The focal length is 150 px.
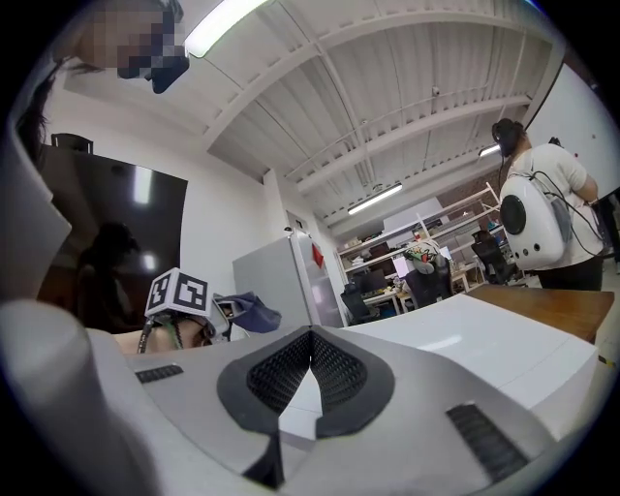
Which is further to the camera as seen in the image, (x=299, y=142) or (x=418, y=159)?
(x=418, y=159)

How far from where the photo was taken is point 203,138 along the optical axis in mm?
1094

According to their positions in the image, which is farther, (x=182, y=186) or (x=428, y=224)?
(x=428, y=224)

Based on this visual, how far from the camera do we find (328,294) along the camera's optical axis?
0.997 metres

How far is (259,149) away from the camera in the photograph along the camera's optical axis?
158.2 centimetres

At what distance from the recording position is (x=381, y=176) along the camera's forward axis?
271.8cm

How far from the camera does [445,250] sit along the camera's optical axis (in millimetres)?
1831

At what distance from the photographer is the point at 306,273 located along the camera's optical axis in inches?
29.74

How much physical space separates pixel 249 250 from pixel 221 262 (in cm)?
32.4

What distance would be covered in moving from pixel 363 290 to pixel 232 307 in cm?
287.1

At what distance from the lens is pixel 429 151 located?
7.009 ft

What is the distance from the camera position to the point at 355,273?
12.412ft

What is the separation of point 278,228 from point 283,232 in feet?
0.339

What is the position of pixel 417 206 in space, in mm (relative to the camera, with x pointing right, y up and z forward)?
(2926, 1188, 3472)

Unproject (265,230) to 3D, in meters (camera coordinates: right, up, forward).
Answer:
(-0.525, 0.220, 1.610)

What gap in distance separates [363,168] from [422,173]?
1.778 meters

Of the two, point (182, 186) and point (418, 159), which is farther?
point (418, 159)

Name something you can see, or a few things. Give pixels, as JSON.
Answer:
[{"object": "cloth", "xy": [249, 313]}]
